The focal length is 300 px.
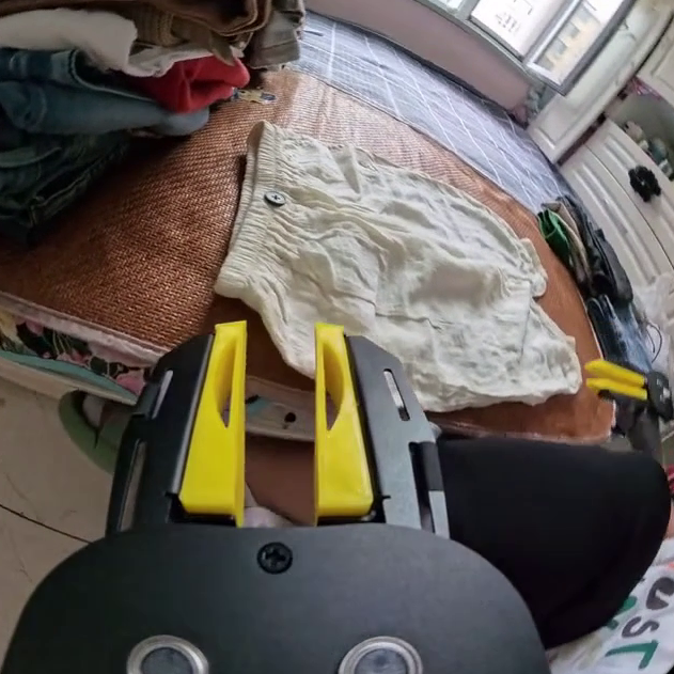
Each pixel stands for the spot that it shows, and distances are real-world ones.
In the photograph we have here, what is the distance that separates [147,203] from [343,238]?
16.25 inches

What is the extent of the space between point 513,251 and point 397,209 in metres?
0.689

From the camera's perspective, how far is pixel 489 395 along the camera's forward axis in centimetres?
71.6

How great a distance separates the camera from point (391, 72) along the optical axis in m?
1.977

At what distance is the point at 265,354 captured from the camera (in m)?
0.501

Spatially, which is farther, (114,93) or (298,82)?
(298,82)

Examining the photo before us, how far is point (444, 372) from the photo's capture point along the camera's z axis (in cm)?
66.3

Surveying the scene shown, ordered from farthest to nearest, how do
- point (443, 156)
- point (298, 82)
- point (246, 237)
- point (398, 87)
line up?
point (398, 87) → point (443, 156) → point (298, 82) → point (246, 237)

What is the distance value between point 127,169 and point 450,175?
1.354m

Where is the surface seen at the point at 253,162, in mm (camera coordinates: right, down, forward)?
(-173, -390, 590)

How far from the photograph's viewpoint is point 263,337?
19.92 inches

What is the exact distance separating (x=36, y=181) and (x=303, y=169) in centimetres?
58.4

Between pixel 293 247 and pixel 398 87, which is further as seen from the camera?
pixel 398 87

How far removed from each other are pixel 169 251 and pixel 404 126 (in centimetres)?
144.3

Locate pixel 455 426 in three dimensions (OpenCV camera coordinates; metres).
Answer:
(0.286, 0.209, 0.683)

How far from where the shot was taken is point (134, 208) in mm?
446

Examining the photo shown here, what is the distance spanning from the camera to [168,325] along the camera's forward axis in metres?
0.428

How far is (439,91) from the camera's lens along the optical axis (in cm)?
244.5

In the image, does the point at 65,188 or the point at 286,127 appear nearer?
the point at 65,188

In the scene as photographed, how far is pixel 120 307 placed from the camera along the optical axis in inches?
15.54

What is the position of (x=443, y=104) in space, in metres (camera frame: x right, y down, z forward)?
(1.066, -2.060, 2.199)

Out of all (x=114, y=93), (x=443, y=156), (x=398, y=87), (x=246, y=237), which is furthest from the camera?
(x=398, y=87)

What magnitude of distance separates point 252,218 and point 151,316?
263 millimetres
